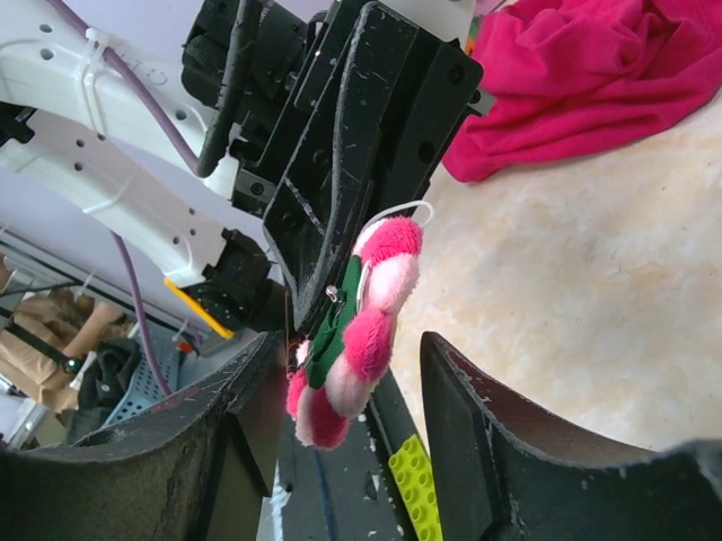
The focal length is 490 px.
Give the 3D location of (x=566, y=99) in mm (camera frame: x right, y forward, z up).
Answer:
(153, 361, 127)

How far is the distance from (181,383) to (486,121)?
0.695m

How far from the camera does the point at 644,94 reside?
0.310m

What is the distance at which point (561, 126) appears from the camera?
0.362 metres

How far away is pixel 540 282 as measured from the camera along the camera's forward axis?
333mm

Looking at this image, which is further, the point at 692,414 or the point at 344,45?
the point at 692,414

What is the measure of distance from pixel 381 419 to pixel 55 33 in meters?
0.357

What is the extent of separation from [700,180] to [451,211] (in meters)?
0.220

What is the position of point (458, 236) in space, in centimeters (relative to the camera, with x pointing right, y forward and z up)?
(8.7, 43.8, 3.1)

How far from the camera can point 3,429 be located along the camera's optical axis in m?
3.095

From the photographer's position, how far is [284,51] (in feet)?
0.833

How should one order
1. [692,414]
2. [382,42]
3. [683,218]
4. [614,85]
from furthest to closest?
[614,85] → [683,218] → [692,414] → [382,42]

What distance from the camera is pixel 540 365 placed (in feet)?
0.978

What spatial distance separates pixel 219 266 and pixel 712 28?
0.432 meters

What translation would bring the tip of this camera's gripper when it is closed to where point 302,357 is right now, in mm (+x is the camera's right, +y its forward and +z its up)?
(-16, 14, -8)

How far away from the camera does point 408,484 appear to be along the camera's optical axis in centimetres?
33.9

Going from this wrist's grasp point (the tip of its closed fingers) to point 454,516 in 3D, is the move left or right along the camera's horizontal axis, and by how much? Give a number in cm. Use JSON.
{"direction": "right", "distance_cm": 2.2}

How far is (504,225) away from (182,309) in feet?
2.125

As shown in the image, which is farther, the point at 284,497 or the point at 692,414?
the point at 284,497

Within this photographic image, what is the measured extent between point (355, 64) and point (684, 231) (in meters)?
0.209

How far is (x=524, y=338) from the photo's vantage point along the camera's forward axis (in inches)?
12.60

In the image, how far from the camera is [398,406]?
390 mm

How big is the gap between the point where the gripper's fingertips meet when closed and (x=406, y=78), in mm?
104

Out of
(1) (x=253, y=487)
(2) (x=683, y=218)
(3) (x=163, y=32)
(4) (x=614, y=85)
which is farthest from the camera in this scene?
(3) (x=163, y=32)

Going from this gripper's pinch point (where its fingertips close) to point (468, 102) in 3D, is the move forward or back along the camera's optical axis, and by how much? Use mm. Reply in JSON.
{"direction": "forward", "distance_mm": 43}

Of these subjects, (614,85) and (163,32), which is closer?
(614,85)

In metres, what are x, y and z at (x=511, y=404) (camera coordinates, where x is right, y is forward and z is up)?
(0.028, 0.089, -0.024)
